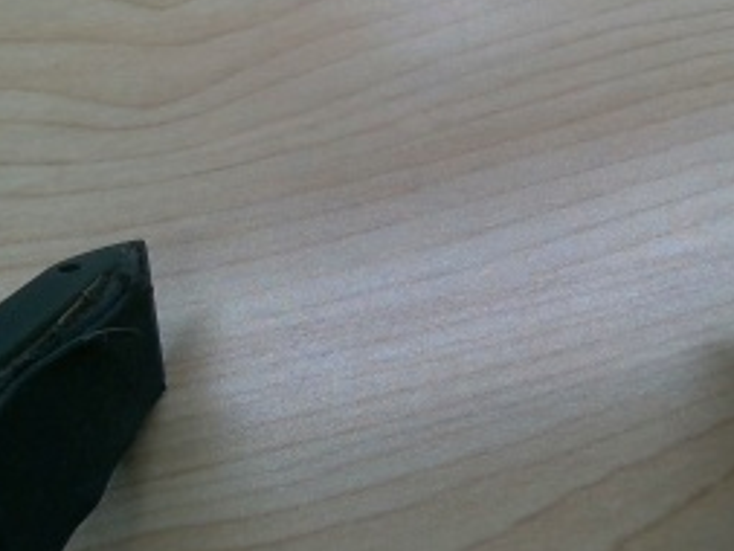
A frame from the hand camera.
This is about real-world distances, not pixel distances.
**Question:** need distance the spot at pixel <250, 79> to the spot at pixel <291, 479>
**Answer:** 7.3 cm

**Question:** What's the depth of the spot at pixel <248, 352> in this frame?
**Answer:** 10.1 cm

**Question:** What's the camera's distance to the spot at pixel <192, 236>?
**Answer:** 10.9 cm

